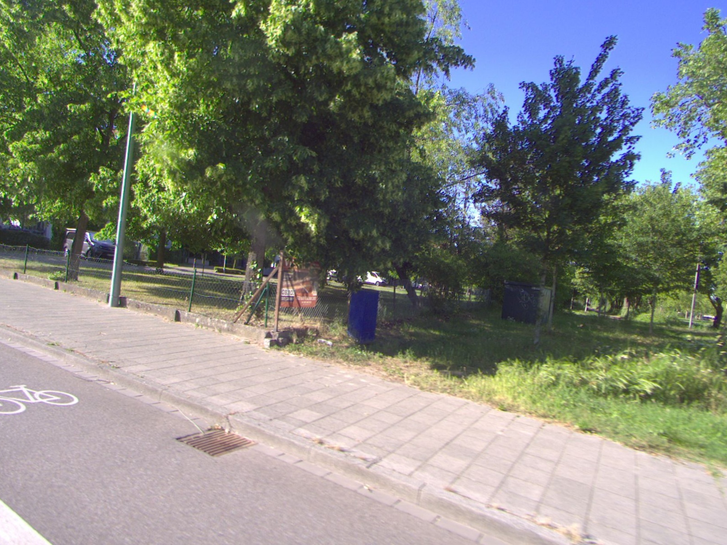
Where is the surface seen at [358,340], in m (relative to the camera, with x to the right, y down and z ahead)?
(-0.09, 1.24, 8.48)

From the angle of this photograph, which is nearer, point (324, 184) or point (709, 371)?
point (709, 371)

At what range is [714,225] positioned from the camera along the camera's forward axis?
2257 cm

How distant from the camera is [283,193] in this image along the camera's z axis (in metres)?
7.69

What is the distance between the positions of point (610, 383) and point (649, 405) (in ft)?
1.69

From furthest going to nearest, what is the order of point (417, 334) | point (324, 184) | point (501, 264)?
1. point (501, 264)
2. point (417, 334)
3. point (324, 184)

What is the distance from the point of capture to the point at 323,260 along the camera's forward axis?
8335 millimetres

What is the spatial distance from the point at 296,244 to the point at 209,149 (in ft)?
6.77

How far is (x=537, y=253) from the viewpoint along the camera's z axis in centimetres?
931

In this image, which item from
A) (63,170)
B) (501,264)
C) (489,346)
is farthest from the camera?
(501,264)

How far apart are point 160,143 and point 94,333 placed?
306cm

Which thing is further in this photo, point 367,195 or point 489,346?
point 489,346

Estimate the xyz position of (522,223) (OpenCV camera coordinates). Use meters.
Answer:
(3.55, -1.05, 10.07)

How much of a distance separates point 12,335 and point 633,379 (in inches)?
351

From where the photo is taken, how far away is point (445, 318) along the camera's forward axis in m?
15.8

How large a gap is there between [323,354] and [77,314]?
16.3 feet

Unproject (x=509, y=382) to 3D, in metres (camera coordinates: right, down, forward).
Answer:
(2.09, 1.51, 6.40)

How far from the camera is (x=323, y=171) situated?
7735 millimetres

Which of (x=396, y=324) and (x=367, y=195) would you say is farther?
(x=396, y=324)

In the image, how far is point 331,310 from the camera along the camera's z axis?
42.9 ft

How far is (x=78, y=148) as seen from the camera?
36.6 feet

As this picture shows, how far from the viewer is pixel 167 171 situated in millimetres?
6304

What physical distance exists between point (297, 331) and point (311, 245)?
1.53 meters
